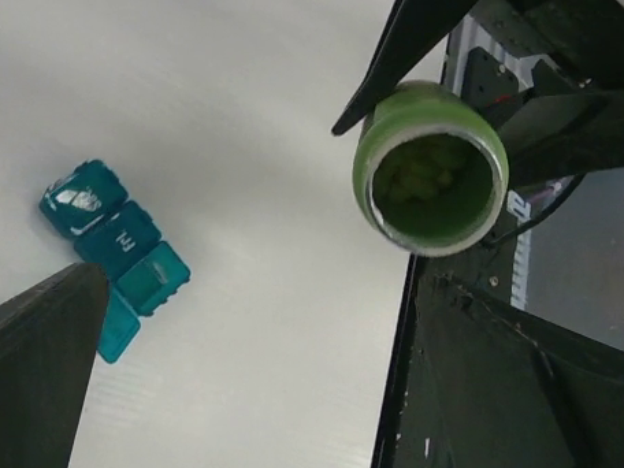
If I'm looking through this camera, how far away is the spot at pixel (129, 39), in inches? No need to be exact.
approximately 13 inches
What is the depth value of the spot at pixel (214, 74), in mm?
approximately 364 millimeters
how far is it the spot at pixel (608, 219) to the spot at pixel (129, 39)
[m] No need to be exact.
approximately 0.56 meters
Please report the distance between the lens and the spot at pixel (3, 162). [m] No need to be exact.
approximately 0.28 meters
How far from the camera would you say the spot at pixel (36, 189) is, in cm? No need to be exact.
approximately 28 centimeters
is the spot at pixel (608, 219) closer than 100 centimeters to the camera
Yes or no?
yes
